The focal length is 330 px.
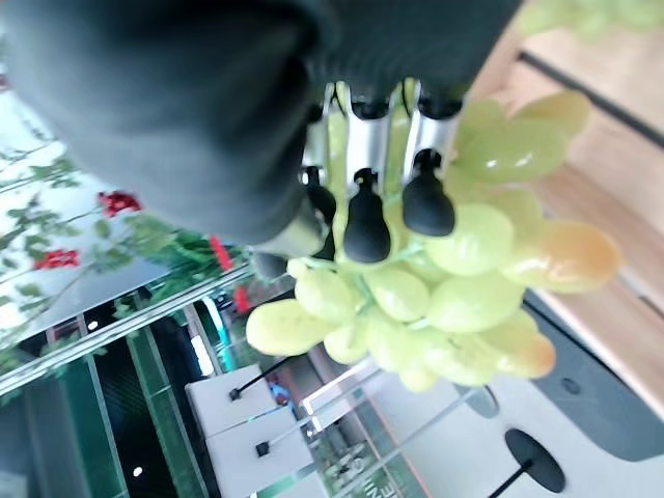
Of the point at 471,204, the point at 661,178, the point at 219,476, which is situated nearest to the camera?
the point at 471,204

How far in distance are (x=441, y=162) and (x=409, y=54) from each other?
0.144 ft

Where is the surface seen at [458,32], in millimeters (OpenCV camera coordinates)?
(27, -44, 62)

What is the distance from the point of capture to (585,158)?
1.062 ft

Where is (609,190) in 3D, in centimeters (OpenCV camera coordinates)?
(28.4, -7.3, 31.7)

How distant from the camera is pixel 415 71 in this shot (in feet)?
0.228

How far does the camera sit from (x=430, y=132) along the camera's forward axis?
9.5 cm

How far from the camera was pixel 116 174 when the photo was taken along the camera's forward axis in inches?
2.38

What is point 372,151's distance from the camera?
10.5 cm

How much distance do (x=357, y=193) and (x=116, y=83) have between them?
0.080 m

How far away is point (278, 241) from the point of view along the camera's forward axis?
0.303 feet

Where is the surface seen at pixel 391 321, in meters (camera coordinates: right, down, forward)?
(0.034, 0.025, 0.147)

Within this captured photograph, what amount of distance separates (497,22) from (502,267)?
0.081 metres

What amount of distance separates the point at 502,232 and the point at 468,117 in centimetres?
6.4

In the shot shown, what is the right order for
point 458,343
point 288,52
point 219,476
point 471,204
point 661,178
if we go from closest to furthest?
point 288,52, point 471,204, point 458,343, point 661,178, point 219,476

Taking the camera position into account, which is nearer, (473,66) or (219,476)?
(473,66)

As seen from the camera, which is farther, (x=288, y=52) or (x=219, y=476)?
(x=219, y=476)

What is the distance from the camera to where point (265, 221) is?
75 mm

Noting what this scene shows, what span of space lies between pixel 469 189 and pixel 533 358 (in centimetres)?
7.2

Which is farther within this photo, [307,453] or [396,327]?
[307,453]

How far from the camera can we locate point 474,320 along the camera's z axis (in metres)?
0.124

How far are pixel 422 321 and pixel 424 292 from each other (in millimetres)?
14

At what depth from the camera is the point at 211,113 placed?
0.050 meters
